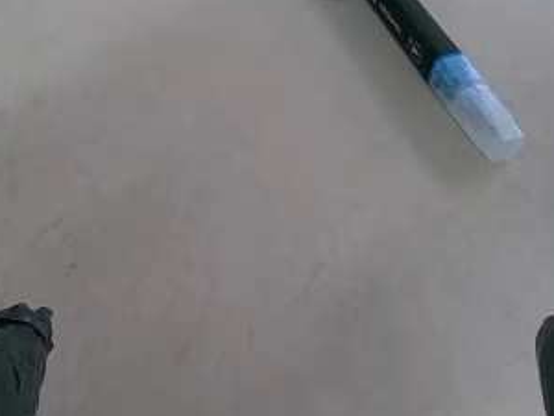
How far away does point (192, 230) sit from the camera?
174mm

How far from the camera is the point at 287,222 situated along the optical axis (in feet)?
0.581

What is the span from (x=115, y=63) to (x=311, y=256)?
8.5 centimetres

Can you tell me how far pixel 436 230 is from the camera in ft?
0.587

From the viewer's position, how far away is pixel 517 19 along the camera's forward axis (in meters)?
0.235

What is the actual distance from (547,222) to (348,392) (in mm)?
70

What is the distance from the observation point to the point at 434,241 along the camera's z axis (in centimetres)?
17.6

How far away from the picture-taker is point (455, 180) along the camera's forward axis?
0.623ft

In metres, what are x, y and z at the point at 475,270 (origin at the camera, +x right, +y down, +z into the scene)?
(0.045, 0.015, 0.171)

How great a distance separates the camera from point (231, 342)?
15.4cm

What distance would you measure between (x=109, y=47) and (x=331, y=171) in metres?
0.078

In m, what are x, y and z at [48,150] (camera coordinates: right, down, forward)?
(-0.059, -0.015, 0.188)

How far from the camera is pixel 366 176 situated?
18.9 cm

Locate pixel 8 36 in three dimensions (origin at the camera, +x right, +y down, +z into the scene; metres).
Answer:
(-0.080, -0.051, 0.216)

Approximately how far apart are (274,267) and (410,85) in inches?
2.96

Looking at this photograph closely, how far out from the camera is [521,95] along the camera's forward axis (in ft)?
0.696

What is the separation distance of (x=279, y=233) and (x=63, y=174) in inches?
2.24

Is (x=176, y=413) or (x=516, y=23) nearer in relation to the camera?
(x=176, y=413)

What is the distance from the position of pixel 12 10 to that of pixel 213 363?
13.7cm

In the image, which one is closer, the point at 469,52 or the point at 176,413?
the point at 176,413

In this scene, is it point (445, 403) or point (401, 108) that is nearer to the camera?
point (445, 403)
